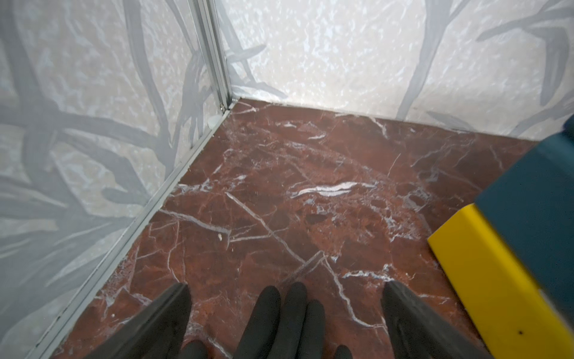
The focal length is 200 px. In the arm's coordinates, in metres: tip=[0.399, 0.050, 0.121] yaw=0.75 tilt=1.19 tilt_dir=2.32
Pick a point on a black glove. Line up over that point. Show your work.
Black glove: at (280, 313)
Going straight down, the gripper lands at: (286, 326)
Error right in the picture ≈ -0.005 m
Error up in the picture ≈ 0.010 m
Picture right, in the arm's axes = (cos(yaw), sin(yaw)) = (cos(0.75), sin(0.75)) = (0.732, 0.682)
Picture up, in the arm's axes = (-sin(yaw), cos(yaw)) = (-0.682, 0.732)
Move = error right × picture right + error up × picture up = -0.005 × (0.732, 0.682) + 0.010 × (-0.682, 0.732) = (-0.010, 0.004) m
Goal = tip + move = (0.399, 0.050) + (-0.010, 0.004) = (0.389, 0.054) m
Length of the move = √((-0.010)² + 0.004²) = 0.011 m
Lined up to begin with (within 0.02 m)? 0.011 < 0.02, so yes
